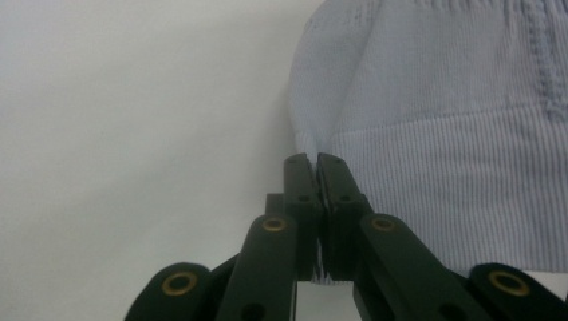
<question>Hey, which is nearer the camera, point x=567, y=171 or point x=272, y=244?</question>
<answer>Point x=272, y=244 sits closer.</answer>
